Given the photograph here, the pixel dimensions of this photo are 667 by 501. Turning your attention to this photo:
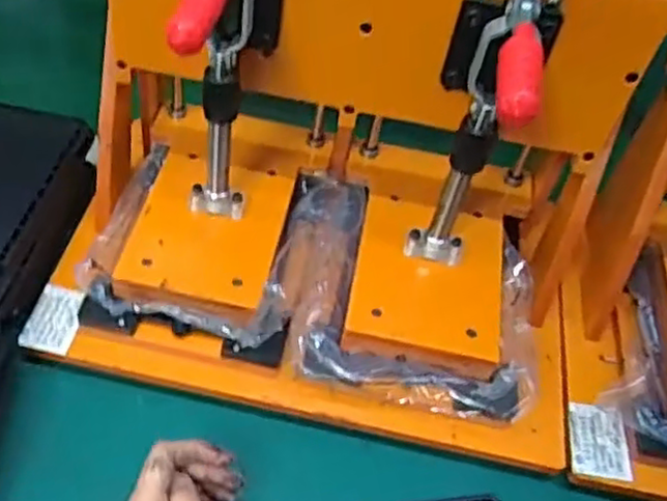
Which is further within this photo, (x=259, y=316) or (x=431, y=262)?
(x=431, y=262)

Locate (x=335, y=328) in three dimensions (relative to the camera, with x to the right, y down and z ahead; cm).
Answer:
(0.0, 5.5, 50.7)

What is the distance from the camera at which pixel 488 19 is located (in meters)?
0.428

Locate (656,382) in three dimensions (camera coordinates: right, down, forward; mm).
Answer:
(213, 90, 510)

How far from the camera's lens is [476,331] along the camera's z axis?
0.499m

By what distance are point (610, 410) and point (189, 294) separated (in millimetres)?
295

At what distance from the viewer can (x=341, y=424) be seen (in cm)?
49.4

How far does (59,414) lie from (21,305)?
0.268ft

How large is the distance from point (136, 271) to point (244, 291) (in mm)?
76

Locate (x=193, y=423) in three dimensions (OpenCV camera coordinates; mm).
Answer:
(-100, 122, 500)

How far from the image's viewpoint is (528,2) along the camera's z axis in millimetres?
399

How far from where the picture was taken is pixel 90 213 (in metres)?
0.567

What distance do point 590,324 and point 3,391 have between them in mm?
424

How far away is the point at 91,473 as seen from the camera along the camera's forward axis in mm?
479

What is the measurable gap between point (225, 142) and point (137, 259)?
3.91 inches

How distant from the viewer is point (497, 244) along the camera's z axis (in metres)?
0.549

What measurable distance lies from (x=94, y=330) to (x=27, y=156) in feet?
0.514

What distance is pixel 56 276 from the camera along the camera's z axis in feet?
1.741

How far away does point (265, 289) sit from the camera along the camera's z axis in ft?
1.601

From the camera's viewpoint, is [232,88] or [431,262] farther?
[431,262]
